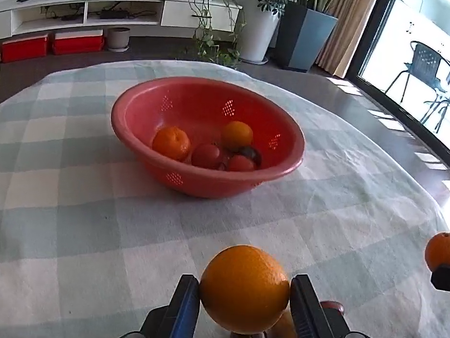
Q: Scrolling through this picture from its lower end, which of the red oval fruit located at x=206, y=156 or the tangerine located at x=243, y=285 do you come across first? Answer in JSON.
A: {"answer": "the tangerine"}
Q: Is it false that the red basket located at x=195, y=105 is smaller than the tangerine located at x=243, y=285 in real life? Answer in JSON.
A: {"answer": "yes"}
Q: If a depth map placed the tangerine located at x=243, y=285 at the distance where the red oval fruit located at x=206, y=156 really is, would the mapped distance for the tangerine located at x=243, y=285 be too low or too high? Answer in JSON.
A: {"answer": "too high"}
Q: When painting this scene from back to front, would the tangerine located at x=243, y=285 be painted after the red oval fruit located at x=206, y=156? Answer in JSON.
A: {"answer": "yes"}
